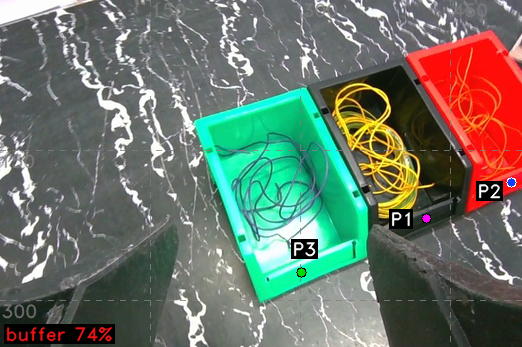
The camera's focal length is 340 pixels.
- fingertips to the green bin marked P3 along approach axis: 6.2 cm
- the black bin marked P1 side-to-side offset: 16.0 cm to the right
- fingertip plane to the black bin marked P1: 11.8 cm
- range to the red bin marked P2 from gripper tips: 34.7 cm
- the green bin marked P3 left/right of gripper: Right
